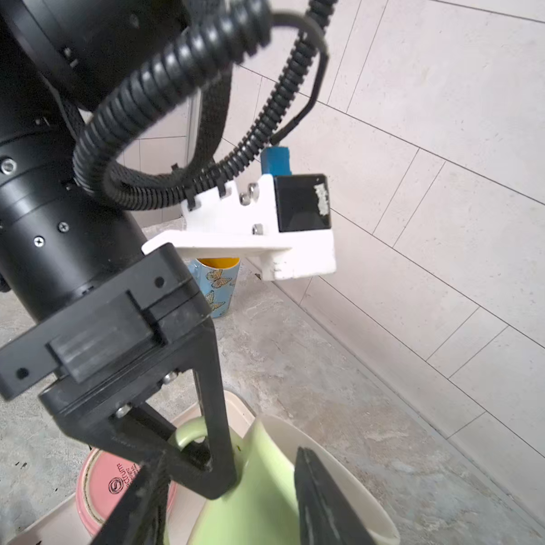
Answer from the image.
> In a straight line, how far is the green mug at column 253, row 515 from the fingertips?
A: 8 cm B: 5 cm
B
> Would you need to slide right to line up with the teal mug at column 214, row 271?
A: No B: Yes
A
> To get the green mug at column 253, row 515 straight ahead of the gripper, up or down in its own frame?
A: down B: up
A
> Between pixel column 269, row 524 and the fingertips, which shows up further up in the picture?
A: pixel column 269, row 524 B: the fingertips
B
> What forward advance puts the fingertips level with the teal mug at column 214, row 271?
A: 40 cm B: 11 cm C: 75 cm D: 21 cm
A
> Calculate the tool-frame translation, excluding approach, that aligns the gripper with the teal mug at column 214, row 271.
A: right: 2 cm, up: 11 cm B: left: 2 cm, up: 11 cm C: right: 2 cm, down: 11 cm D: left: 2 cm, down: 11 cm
D
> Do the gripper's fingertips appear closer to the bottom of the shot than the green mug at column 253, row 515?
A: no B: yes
A
